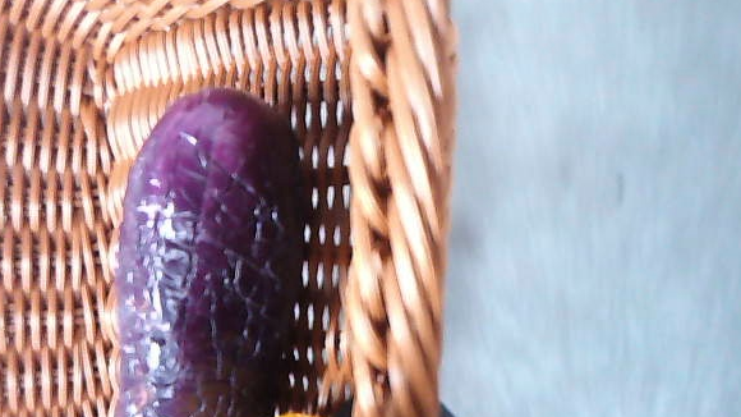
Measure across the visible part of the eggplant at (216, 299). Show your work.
Real span ≈ 4.9 cm
Endpoints: (115, 292), (294, 306)
Apparent span = sqrt((294 - 115)^2 + (306 - 292)^2) = 180 px
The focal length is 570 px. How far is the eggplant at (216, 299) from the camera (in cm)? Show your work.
Distance = focal length * real span / apparent span = 570 * 4.9 / 180 = 15.5 cm
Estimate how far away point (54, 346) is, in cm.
22.3
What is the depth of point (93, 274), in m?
0.228
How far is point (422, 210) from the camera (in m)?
0.089
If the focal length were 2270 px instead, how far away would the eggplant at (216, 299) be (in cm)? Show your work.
Distance = focal length * real span / apparent span = 2270 * 4.9 / 180 = 61.8 cm
